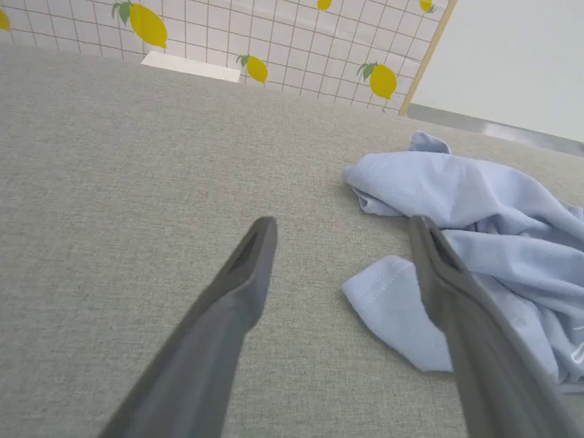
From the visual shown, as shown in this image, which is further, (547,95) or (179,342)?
(547,95)

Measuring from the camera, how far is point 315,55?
82.2cm

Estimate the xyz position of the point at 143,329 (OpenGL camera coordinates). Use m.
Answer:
(-0.077, -0.058, -0.187)

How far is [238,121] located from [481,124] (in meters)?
1.146

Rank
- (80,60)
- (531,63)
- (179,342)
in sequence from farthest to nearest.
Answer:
(531,63)
(80,60)
(179,342)

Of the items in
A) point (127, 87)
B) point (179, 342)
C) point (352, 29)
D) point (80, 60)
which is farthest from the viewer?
point (352, 29)

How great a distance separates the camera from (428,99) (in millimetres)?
1087

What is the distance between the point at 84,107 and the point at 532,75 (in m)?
1.280

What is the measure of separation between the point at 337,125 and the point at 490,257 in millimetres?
214

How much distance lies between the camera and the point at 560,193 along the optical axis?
0.370 m

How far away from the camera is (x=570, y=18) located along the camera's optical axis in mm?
874

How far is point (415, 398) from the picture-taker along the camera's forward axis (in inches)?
7.44

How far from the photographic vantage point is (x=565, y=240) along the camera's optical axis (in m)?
0.233

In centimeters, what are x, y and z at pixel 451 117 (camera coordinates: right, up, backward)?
(57.7, 36.9, -113.6)

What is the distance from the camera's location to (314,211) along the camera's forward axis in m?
0.262

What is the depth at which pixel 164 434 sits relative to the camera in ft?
0.184

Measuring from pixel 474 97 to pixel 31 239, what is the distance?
49.37 inches

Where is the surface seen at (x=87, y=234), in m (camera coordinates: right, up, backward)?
(-0.123, -0.009, -0.215)

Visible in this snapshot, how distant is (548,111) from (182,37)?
125.0cm

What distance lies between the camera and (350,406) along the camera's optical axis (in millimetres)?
181

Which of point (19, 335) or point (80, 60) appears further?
point (80, 60)

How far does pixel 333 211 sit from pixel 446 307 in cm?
19.6

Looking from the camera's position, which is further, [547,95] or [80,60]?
[547,95]
